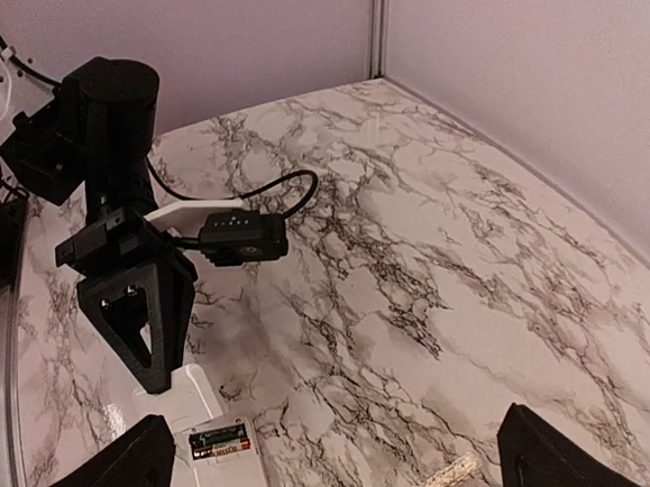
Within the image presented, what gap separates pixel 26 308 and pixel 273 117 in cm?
48.1

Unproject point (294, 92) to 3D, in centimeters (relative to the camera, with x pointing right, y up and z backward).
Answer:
(-6.4, 31.7, -77.1)

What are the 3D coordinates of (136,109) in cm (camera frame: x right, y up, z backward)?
(-12.2, 8.7, -22.1)

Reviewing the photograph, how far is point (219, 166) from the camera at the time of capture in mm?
533

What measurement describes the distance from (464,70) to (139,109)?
57.3 cm

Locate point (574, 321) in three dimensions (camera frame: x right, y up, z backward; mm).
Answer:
(254, -79, -333)

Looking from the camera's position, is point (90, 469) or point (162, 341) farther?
point (162, 341)

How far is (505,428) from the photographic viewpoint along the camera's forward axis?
9.0 cm

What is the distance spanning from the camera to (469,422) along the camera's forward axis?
0.273 meters

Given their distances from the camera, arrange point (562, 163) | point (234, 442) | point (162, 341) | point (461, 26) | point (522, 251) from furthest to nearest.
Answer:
point (461, 26) → point (562, 163) → point (522, 251) → point (234, 442) → point (162, 341)

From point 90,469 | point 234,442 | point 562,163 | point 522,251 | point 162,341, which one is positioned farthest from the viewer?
point 562,163

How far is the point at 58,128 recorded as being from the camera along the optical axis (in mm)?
234

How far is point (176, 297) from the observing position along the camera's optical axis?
0.243m

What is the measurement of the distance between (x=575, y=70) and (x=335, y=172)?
372 mm

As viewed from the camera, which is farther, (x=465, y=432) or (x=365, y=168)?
(x=365, y=168)

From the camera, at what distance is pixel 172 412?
20.4 cm

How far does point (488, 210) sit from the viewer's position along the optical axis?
0.454 meters

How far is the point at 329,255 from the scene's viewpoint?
40.6cm

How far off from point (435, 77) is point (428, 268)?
46.3 cm

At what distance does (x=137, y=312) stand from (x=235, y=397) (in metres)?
0.112

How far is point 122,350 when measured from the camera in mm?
210

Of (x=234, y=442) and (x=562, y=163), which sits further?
(x=562, y=163)

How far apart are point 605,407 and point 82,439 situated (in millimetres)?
462
